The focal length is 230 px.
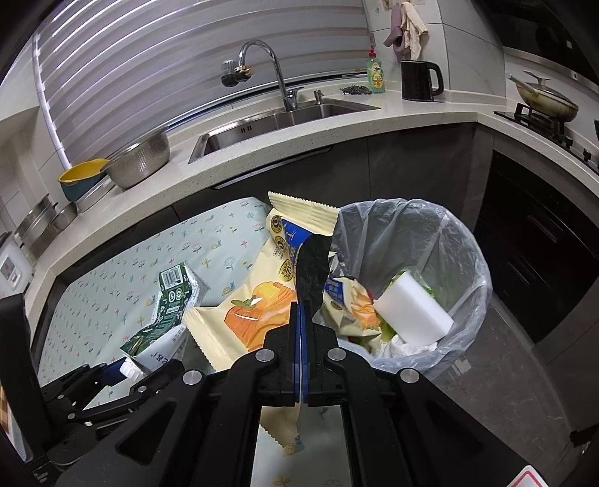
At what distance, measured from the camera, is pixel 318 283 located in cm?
12.6

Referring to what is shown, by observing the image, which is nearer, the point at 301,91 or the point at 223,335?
the point at 223,335

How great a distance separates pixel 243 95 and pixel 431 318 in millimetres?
1073

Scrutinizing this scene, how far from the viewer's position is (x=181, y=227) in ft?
1.39

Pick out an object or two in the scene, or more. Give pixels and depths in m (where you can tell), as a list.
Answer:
- lined trash bin (464, 240): 0.242 m
- pan (547, 101)
- sink (277, 120): 0.847 m
- white sponge block (412, 315): 0.268 m
- cream snack wrapper (258, 311): 0.142 m

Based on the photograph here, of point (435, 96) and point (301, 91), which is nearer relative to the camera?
point (435, 96)

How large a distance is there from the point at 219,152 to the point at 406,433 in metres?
0.60

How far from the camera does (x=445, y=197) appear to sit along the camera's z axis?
763mm

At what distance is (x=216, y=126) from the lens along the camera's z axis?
846 millimetres

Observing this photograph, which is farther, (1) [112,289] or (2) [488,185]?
(2) [488,185]

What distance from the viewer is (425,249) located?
0.33m

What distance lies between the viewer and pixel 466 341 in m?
0.17

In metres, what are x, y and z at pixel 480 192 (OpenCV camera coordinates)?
(0.728, -0.240, 0.712)

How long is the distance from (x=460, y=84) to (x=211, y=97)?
3.482ft

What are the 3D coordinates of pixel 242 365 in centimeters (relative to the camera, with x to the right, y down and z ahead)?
(-2.1, 4.0, 7.3)

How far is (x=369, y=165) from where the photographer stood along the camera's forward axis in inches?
22.78

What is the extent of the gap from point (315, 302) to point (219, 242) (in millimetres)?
268

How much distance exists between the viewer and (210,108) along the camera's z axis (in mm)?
833
